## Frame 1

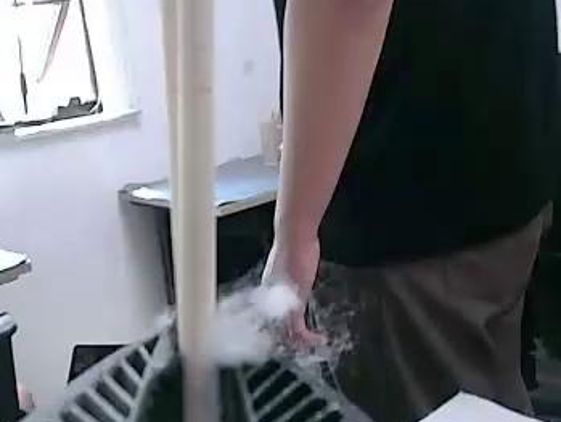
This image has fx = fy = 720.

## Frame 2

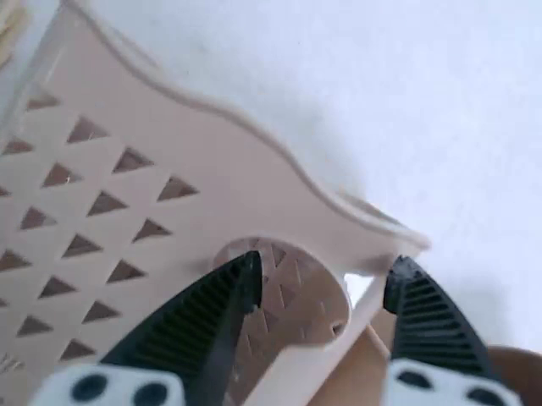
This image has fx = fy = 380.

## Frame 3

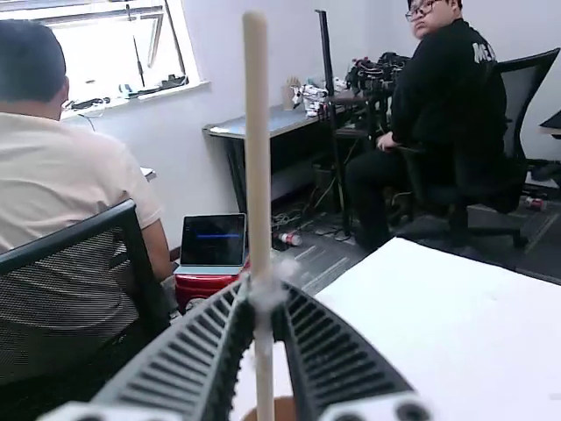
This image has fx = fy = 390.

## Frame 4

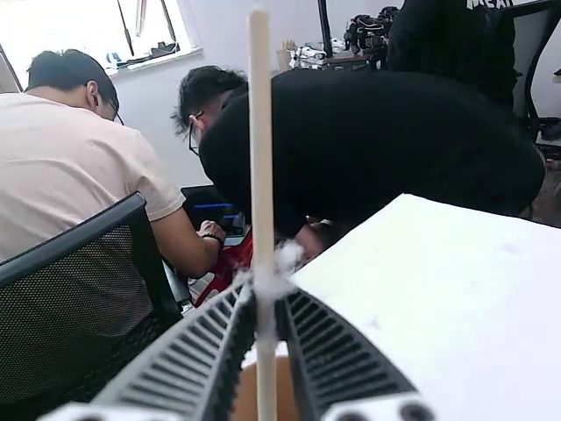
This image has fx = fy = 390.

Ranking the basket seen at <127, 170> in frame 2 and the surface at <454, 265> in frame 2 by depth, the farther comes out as the surface at <454, 265> in frame 2.
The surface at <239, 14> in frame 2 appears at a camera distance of 0.2 m.
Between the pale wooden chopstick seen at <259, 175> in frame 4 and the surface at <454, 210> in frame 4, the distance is 0.6 m.
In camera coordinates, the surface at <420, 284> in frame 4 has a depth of 0.5 m.
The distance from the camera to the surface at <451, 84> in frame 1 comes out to 0.8 m.
